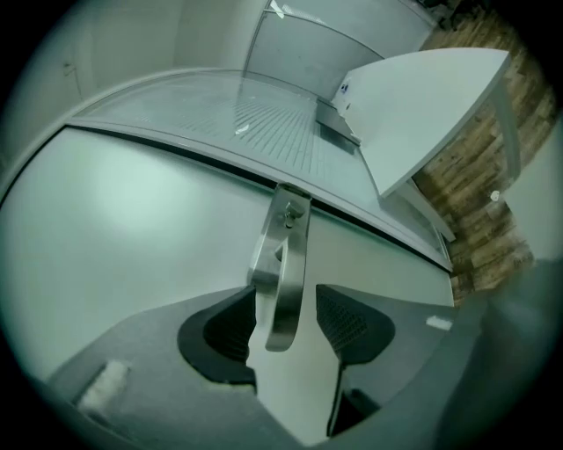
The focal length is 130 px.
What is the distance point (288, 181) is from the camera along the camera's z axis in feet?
0.792

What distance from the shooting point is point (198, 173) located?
20.3 cm

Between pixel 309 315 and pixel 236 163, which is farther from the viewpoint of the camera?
pixel 236 163

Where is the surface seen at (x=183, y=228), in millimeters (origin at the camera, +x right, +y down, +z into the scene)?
(-131, 8, 150)

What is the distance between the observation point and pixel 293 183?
0.244 meters

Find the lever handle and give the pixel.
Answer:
(283,273)

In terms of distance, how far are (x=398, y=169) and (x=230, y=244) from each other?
0.438 m

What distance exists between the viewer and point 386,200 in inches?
15.66

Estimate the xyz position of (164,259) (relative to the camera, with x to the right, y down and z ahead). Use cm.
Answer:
(-14.0, 4.4, 12.3)

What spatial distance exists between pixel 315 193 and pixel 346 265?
147 mm

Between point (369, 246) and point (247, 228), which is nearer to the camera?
point (247, 228)

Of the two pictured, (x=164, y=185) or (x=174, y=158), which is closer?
(x=164, y=185)

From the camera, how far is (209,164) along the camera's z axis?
0.220m

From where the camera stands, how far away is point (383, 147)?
342 millimetres

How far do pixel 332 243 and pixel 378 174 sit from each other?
12.12 inches

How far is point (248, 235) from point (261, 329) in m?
0.125

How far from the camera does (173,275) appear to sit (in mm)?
120

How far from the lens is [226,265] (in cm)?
15.0
